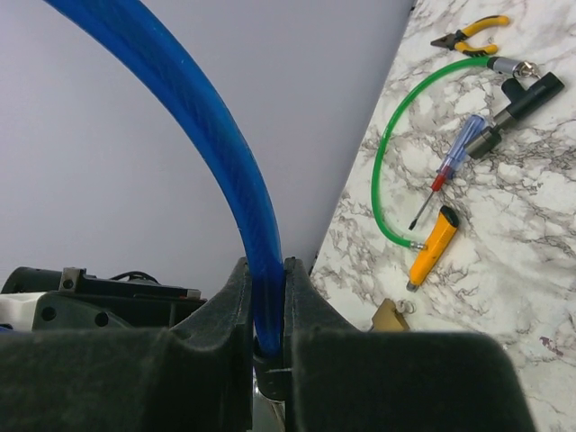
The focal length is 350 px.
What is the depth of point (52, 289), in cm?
27.8
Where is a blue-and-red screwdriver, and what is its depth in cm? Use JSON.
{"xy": [474, 123], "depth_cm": 50.1}
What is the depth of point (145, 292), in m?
0.240
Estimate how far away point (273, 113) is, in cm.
77.4
